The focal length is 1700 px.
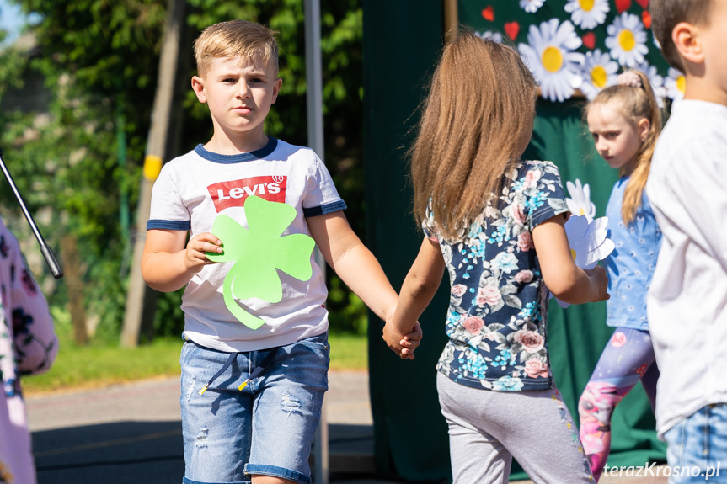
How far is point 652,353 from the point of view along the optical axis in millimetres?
6652

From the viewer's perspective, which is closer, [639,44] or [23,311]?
[23,311]

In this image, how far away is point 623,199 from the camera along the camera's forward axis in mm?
6859

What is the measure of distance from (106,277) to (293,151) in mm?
19995

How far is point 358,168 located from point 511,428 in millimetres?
24546

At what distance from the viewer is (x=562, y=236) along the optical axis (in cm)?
401

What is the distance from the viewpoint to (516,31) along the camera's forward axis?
26.9ft

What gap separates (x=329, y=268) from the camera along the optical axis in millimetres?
25281

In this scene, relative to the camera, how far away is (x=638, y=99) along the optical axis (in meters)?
7.10

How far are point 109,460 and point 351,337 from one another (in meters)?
15.7

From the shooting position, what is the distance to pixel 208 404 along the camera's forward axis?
4.54m

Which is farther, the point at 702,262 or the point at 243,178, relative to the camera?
the point at 243,178

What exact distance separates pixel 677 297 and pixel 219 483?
1.69 metres

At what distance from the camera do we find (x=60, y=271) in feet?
12.7

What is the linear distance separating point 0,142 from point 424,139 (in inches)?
910

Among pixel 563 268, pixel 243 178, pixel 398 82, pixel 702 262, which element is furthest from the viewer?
pixel 398 82

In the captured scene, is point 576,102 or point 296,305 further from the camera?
point 576,102

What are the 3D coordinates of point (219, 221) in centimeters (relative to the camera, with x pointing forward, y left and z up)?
(442, 38, 5)

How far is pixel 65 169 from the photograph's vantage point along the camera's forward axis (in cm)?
2817

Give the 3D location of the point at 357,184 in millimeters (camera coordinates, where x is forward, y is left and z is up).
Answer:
(27844, 97, 940)

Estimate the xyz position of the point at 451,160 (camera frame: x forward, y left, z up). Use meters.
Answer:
(4.31, -0.22, 0.21)

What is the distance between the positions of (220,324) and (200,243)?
1.37 feet

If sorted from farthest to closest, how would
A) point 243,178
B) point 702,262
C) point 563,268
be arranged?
point 243,178 → point 563,268 → point 702,262
